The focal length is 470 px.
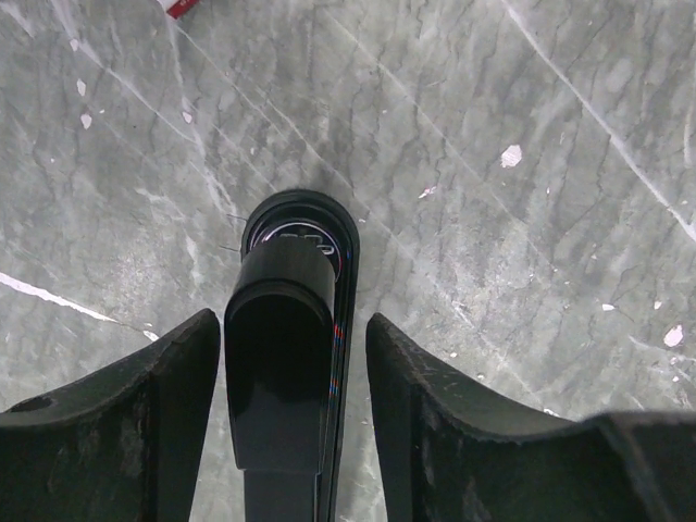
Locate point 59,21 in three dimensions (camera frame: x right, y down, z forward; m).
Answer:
(-0.093, -0.078, 0.144)

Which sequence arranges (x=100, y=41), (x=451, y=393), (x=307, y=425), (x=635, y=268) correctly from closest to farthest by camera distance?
(x=451, y=393)
(x=307, y=425)
(x=100, y=41)
(x=635, y=268)

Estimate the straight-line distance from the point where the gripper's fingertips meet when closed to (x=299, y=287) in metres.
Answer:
0.039

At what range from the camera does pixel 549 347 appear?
18.4 cm

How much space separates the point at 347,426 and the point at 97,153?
14.1cm

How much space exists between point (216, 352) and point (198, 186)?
2.55 inches

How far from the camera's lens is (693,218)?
171 mm

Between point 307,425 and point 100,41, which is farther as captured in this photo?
point 100,41

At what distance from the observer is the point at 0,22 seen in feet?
0.470

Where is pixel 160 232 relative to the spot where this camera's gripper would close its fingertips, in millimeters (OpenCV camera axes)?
(-50, -29, 18)

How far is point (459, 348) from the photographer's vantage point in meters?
0.183

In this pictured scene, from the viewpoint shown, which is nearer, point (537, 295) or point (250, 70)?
point (250, 70)

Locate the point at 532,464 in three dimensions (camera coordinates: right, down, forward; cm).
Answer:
(1.6, 1.7, 4.1)

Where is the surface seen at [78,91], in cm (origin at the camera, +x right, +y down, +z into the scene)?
(-9.1, -5.7, 15.1)

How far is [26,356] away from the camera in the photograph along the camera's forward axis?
0.179 m

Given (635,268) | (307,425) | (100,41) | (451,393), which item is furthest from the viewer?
(635,268)

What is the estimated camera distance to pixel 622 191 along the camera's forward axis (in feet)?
0.548

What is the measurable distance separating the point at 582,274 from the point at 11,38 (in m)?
0.212

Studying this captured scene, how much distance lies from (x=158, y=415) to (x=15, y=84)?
0.136m

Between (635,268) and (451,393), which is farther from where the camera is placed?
(635,268)

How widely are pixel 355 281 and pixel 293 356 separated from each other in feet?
0.196

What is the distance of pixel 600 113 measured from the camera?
0.522ft

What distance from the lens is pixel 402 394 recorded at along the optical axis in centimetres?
8.7

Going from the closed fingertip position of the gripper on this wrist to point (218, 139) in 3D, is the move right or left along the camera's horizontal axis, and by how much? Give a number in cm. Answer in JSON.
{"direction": "left", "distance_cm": 2.6}

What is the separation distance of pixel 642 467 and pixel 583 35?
0.508 feet

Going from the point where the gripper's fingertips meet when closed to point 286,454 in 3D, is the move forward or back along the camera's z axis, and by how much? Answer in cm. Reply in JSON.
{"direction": "back", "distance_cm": 1.8}

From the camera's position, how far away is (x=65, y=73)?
0.149m
